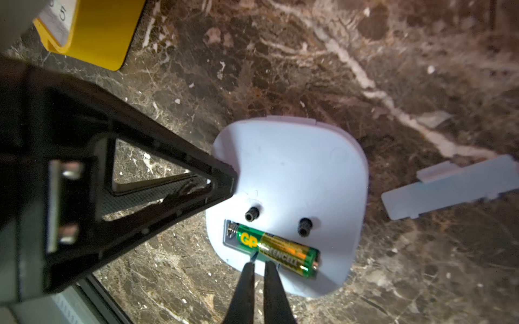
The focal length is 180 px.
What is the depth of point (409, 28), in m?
0.099
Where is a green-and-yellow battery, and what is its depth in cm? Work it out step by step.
Location: (298, 257)
Edge pixels: (236, 238), (318, 265)
Apparent span = √((318 − 236)² + (265 − 238)²) = 86 px
Physical span ≈ 4.7 cm
Distance from the camera = focal length × physical span / apparent span = 180 × 4.7 / 86 = 9.8 cm
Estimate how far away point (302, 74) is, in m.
0.122
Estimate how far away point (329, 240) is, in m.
0.091
